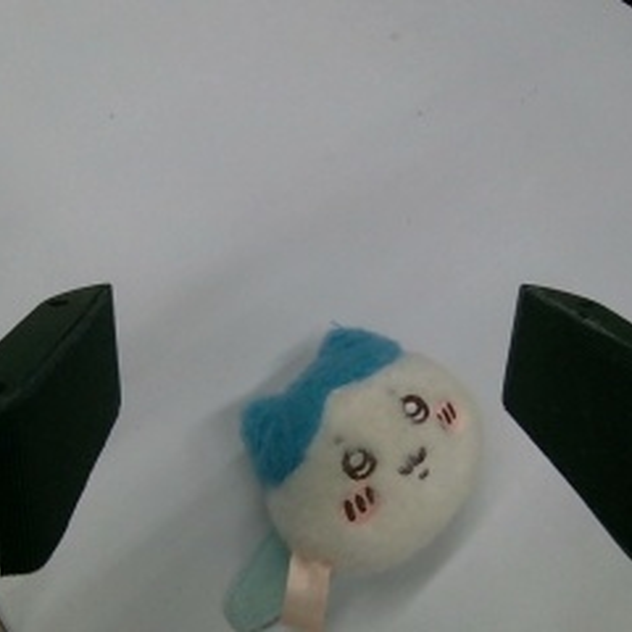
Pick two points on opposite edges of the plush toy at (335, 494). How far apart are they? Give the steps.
Physical size ≈ 5.3 cm
Edge pixels: (253, 402), (397, 562)
Size in the image = √((397 - 253)² + (562 - 402)²) = 215 px
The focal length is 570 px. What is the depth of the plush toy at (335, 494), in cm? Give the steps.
Distance from the camera = focal length · physical size / size in the image = 570 · 5.3 / 215 = 14.1 cm
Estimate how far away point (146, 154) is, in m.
0.219
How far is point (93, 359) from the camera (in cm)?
9.2
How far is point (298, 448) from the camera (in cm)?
14.0
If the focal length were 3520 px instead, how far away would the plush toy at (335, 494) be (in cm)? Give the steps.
Distance from the camera = focal length · physical size / size in the image = 3520 · 5.3 / 215 = 86.8 cm
